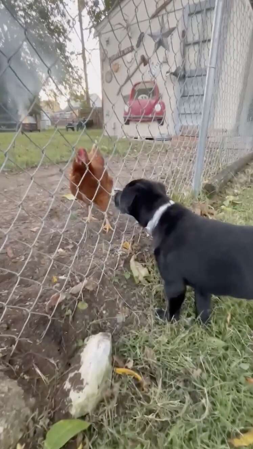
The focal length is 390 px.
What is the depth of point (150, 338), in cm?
123.0
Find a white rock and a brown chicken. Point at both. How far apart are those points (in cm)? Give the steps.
White rock: pixel (90, 375), depth ≈ 104.5 cm
Brown chicken: pixel (91, 181), depth ≈ 164.5 cm
Gap in the image plane ≈ 59.4 cm
Depth gap = 164.5 - 104.5 = 60.0 cm
Straight-line distance = √(gap in the image plane² + depth gap²) = √(59.4² + 60.0²) = 84.4 cm
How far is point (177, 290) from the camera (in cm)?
127.3
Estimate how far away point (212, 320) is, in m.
1.322
